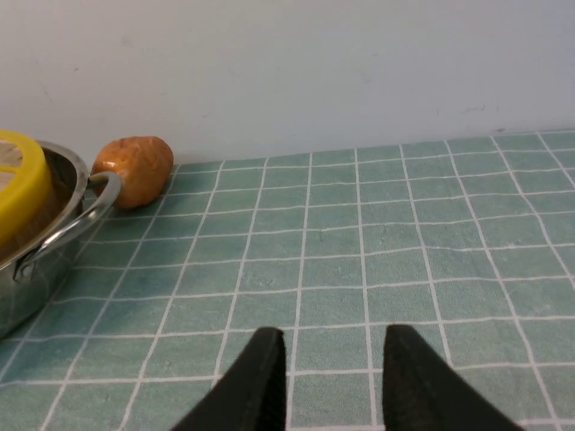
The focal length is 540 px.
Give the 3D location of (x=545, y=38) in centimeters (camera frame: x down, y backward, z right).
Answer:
(-15.4, -46.7, 22.4)

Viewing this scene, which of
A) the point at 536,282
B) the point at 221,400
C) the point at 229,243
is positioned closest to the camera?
the point at 221,400

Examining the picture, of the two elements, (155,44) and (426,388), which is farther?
(155,44)

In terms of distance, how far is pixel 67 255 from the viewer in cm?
39.4

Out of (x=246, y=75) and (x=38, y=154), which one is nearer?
(x=38, y=154)

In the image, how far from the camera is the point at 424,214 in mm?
433

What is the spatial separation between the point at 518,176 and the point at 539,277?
0.133 m

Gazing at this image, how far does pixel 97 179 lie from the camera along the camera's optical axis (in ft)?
1.374

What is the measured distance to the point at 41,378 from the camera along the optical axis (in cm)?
34.1

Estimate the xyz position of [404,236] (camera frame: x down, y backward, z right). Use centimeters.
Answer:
(1.6, -41.1, 8.9)

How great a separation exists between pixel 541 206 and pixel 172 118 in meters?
0.352

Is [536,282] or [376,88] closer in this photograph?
[536,282]

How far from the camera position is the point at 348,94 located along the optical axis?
0.517m

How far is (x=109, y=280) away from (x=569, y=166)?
0.386m

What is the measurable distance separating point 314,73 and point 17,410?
357mm

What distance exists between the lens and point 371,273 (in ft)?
1.251

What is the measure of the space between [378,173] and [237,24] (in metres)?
0.183

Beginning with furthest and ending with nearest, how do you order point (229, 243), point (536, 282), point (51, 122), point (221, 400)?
point (51, 122) > point (229, 243) > point (536, 282) > point (221, 400)

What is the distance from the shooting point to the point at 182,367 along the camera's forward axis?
0.332m

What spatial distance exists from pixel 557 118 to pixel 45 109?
50.1cm

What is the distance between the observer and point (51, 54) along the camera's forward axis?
52.6 centimetres

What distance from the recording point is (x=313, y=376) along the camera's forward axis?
31.1 centimetres

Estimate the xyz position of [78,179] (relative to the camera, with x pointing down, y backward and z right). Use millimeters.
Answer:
(-25, -396, -148)
